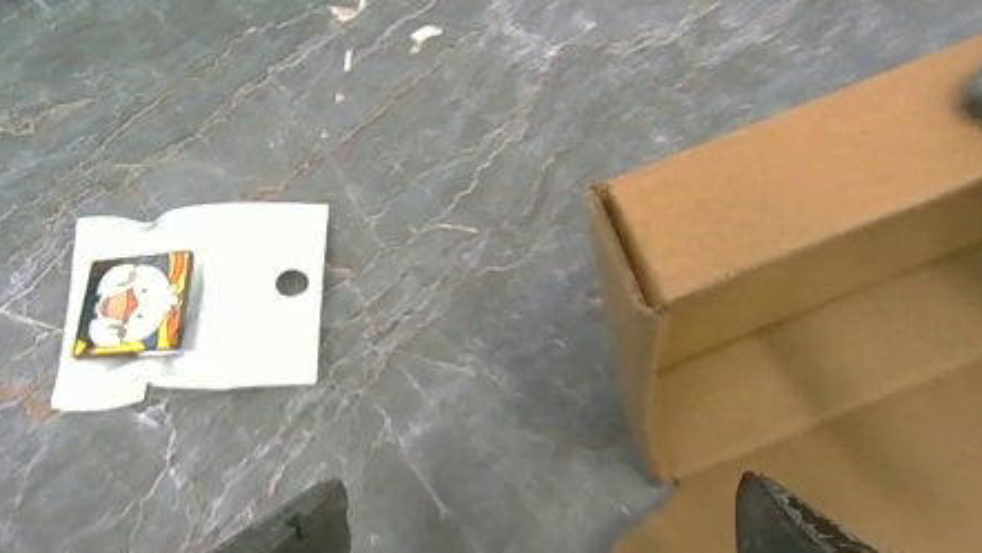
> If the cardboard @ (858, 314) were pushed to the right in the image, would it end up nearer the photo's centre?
no
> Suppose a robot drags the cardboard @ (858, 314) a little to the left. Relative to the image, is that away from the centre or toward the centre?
toward the centre
